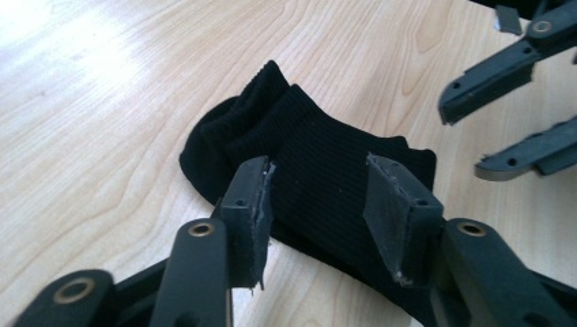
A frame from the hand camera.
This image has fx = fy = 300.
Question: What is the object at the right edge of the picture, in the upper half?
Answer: It looks like another dark robot gripper with two fingers.

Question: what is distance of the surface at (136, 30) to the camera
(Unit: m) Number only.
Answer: 0.234

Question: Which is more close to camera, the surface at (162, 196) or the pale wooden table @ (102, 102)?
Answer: surface at (162, 196)

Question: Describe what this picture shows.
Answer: A robot gripper's two dark fingers are on either side of a folded piece of black ribbed fabric on a pale wood-grained surface, with another gripper at the right.

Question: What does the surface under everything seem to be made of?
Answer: Pale wood or wood-look laminate

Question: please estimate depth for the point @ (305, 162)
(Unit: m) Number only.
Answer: 0.168

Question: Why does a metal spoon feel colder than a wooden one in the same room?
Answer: Metal conducts heat away from your hand faster than wood does.

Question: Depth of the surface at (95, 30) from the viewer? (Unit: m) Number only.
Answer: 0.230

